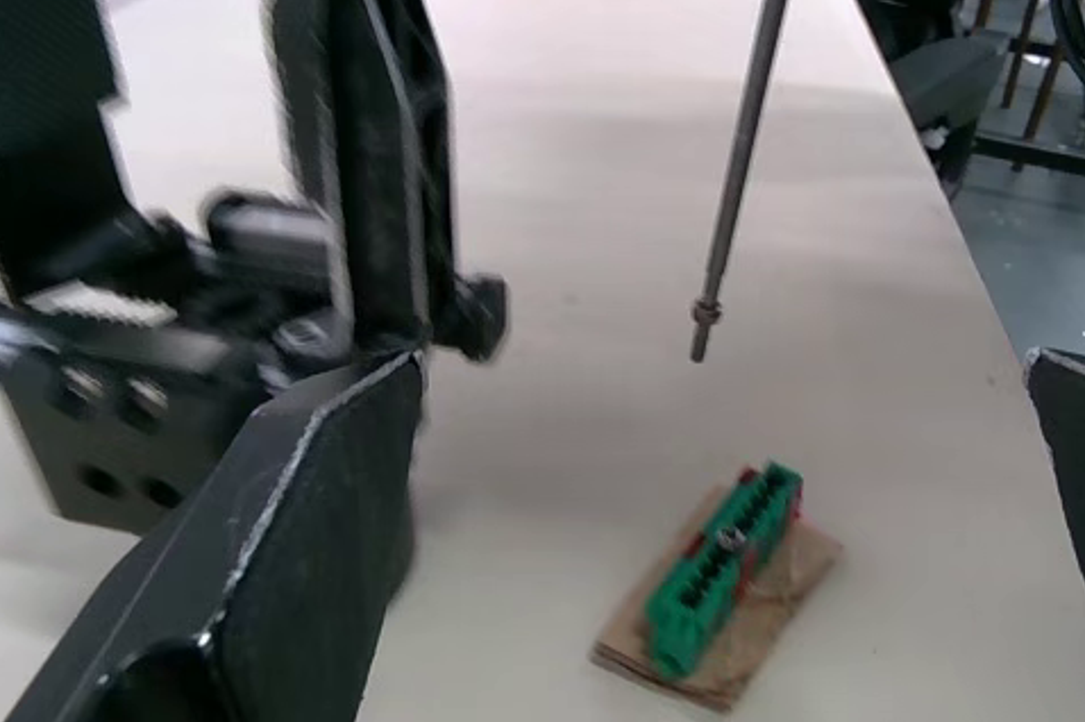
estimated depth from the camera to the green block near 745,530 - 17.7 cm
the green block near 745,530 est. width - 1.2 cm
